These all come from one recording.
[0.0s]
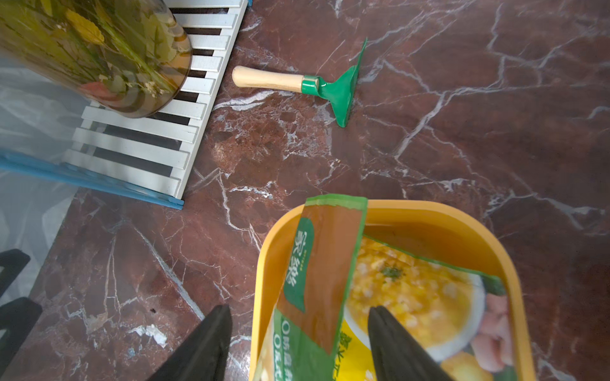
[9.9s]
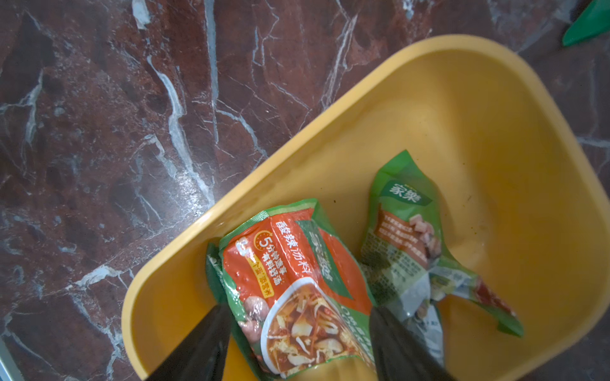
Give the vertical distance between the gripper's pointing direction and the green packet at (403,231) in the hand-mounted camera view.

11 mm up

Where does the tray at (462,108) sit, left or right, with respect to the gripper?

right

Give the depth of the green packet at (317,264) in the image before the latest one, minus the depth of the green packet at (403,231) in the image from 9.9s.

-23 mm

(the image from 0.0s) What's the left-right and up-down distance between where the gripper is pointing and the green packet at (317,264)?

9 mm right, then 11 mm up

